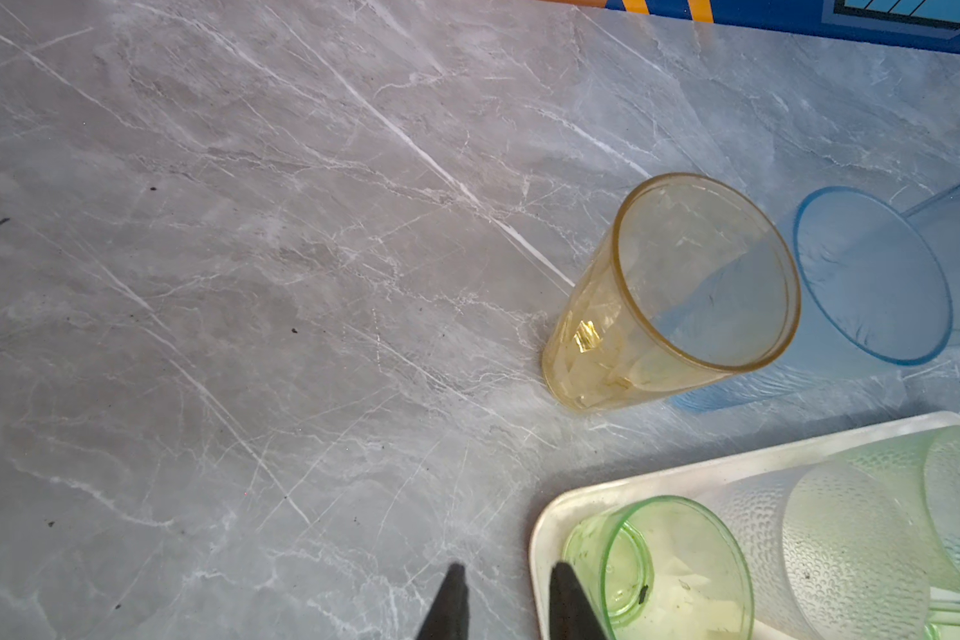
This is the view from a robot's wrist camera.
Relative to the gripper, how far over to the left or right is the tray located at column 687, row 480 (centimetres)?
The off-center distance of the tray located at column 687, row 480 from the gripper centerline is 11.9 cm right.
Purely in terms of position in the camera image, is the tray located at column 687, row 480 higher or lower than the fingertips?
In the camera image, the tray located at column 687, row 480 appears higher than the fingertips.
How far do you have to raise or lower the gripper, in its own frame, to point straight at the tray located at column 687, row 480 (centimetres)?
The TCP, moving up or down in the gripper's frame to center on the tray located at column 687, row 480, needs to go 11.6 cm down.
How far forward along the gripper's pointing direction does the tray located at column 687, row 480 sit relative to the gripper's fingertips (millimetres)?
For the fingertips to be even with the tray located at column 687, row 480, the arm must advance 154 mm.
